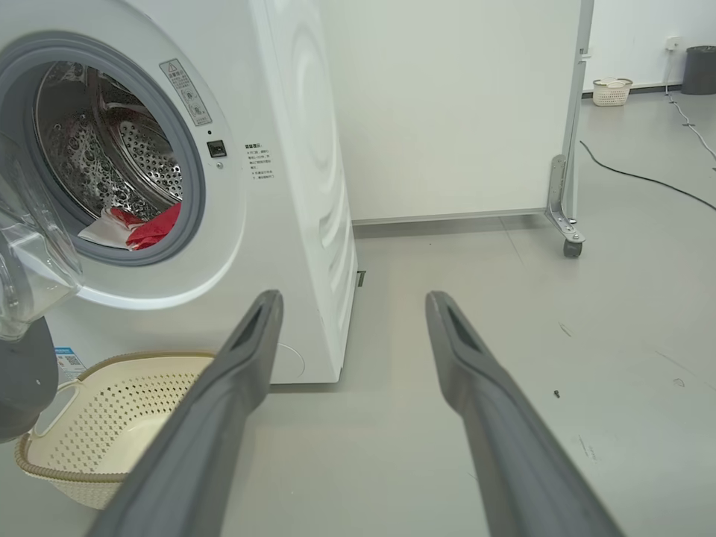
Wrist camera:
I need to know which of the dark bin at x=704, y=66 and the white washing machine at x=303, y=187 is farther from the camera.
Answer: dark bin
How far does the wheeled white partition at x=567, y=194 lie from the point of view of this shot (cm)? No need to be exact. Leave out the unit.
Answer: 110
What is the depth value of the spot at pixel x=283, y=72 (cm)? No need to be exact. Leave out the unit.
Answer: 47
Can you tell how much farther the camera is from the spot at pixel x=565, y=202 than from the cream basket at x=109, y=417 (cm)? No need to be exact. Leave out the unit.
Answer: 49
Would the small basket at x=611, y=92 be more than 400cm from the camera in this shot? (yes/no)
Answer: no
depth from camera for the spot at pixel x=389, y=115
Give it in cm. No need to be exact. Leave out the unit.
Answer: 102
